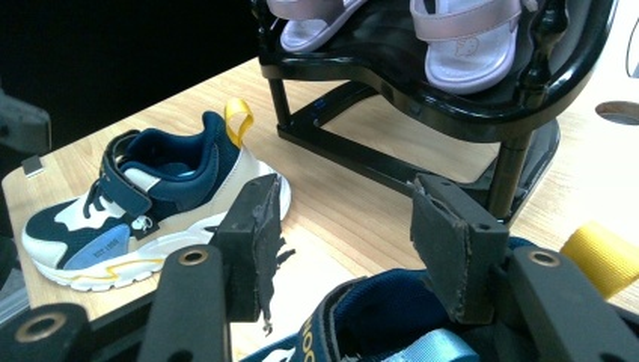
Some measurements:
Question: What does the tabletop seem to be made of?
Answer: It seems to be made of light-coloured wood or a wood-look board.

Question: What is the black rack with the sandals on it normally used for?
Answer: Holding shoes

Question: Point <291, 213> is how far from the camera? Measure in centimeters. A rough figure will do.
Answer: Roughly 30 cm.

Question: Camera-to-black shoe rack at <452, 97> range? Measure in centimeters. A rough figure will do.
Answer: Roughly 20 cm.

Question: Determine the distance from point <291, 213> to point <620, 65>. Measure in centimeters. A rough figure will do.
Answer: Roughly 44 cm.

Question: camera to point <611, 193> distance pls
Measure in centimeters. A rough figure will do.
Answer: Roughly 26 cm.

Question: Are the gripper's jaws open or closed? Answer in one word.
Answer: Open

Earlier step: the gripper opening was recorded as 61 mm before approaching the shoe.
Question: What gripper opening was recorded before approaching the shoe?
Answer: 61 mm

